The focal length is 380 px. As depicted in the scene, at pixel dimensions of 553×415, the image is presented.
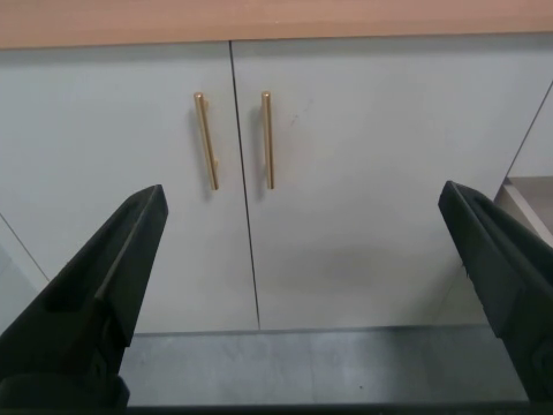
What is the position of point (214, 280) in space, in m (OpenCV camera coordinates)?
(-0.114, 0.135, 0.689)

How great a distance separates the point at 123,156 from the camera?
49.5 centimetres

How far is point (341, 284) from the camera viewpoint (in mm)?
722

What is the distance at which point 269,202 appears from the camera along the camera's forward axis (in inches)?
22.26

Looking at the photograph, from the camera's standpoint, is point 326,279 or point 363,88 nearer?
point 363,88

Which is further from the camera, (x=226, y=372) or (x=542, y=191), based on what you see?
(x=226, y=372)

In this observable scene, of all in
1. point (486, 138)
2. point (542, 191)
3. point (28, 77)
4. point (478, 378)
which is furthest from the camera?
point (478, 378)

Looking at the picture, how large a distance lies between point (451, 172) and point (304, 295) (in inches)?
14.11

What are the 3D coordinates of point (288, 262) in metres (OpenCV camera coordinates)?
(0.021, 0.097, 0.666)

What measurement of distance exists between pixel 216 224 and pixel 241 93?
0.738 feet

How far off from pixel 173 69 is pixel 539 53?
419mm

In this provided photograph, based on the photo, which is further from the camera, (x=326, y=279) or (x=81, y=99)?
(x=326, y=279)

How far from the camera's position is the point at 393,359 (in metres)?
0.89

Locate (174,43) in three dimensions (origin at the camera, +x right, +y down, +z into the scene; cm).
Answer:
(-10.9, -17.5, 40.0)

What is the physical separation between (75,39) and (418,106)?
0.40 metres

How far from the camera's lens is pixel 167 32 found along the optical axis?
0.39 m

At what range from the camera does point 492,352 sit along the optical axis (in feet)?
2.94

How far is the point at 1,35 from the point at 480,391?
3.462ft

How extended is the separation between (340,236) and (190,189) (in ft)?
0.84

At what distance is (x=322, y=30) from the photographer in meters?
0.39

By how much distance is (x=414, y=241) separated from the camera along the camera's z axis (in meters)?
0.65

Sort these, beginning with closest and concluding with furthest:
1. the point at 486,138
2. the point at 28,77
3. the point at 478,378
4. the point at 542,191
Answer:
the point at 28,77, the point at 486,138, the point at 542,191, the point at 478,378

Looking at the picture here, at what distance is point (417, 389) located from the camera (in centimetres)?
84.0
